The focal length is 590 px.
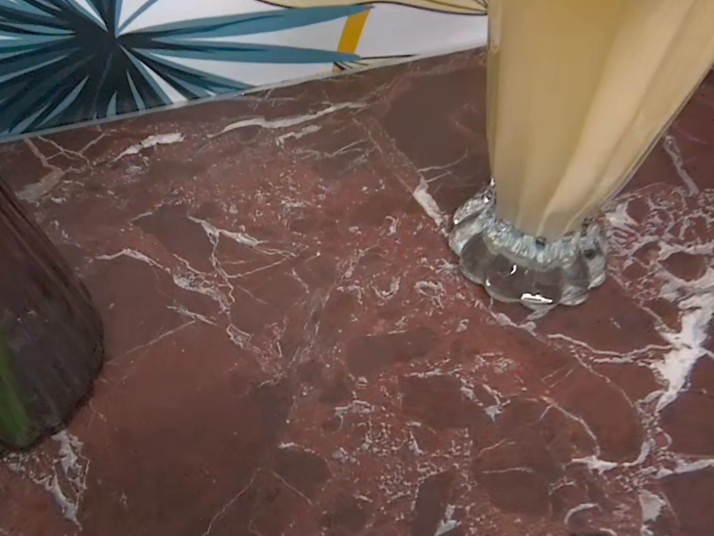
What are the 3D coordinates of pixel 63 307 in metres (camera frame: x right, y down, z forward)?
(-0.144, 0.018, 0.276)

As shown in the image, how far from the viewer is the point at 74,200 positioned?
0.408 m

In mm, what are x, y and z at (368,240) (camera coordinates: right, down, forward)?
(5, -18, 392)

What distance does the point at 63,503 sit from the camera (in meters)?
0.282

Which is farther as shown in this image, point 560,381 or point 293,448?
point 560,381

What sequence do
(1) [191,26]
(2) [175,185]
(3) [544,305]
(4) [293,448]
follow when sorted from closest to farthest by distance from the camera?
(4) [293,448], (3) [544,305], (2) [175,185], (1) [191,26]

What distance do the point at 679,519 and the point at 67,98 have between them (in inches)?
19.38

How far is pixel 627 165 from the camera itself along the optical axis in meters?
0.302

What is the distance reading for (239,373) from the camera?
0.329m

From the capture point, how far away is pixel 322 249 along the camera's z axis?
15.23 inches

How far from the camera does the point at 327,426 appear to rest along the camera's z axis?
0.313 meters

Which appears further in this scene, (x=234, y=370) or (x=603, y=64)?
(x=234, y=370)

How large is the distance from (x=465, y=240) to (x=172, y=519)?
8.92 inches

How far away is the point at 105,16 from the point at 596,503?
17.54 inches

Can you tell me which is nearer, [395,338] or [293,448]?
[293,448]

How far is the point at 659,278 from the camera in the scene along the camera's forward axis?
38.2 cm

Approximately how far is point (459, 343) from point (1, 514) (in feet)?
0.822

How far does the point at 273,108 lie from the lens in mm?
479

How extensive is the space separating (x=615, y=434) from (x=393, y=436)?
10.9cm

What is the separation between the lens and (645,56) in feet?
0.779

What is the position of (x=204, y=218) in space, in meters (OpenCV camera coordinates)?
(-0.107, -0.033, 0.400)

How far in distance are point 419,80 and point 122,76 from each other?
254 mm

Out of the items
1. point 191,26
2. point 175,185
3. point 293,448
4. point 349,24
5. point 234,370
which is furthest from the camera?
point 349,24
